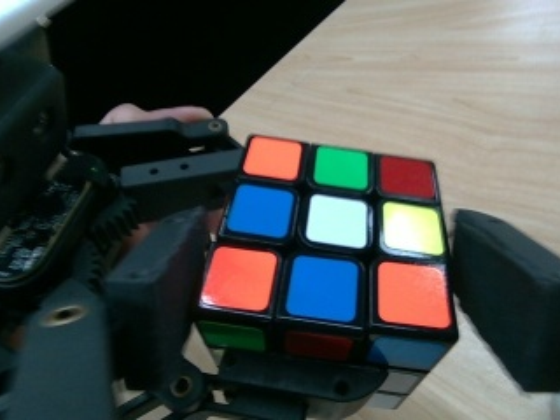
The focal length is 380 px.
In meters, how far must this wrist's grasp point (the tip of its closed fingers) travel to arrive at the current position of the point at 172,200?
0.055

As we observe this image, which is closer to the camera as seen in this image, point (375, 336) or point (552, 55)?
point (375, 336)

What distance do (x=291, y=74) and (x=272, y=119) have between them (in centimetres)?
9.0

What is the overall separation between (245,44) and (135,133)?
1.074 m

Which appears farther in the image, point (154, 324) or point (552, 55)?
point (552, 55)

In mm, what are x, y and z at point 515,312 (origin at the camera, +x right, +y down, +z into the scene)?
(43, 19, 67)

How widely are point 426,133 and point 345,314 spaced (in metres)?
0.247

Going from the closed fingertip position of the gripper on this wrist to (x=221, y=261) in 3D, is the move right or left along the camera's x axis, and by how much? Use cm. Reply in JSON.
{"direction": "left", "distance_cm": 2.6}

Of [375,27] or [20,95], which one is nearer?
[20,95]

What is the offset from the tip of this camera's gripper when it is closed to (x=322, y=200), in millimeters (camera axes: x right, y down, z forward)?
(-4, -9, -25)

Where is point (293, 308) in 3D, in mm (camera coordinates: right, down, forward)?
(3, 22, 84)

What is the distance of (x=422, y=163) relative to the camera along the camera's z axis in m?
0.095

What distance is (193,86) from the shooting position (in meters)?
1.031

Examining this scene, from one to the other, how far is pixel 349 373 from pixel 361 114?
0.974ft

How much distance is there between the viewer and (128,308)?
66 millimetres

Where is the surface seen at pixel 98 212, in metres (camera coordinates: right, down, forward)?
(-0.056, 0.001, 0.121)

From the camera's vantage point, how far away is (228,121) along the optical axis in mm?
471

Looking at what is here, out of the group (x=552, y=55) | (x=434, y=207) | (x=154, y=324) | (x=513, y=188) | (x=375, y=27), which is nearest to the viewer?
(x=154, y=324)

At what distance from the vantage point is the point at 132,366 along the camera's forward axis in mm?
70

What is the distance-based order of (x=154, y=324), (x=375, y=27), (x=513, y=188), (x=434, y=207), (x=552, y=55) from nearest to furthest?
(x=154, y=324)
(x=434, y=207)
(x=513, y=188)
(x=552, y=55)
(x=375, y=27)

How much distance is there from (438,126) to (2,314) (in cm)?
29.0

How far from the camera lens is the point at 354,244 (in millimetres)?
80

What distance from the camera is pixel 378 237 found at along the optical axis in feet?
0.267

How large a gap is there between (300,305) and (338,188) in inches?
1.12

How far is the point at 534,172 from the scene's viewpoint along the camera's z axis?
22.8 centimetres

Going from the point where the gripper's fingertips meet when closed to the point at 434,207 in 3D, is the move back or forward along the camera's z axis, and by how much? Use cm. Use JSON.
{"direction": "back", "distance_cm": 2.5}

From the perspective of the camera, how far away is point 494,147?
0.254 m
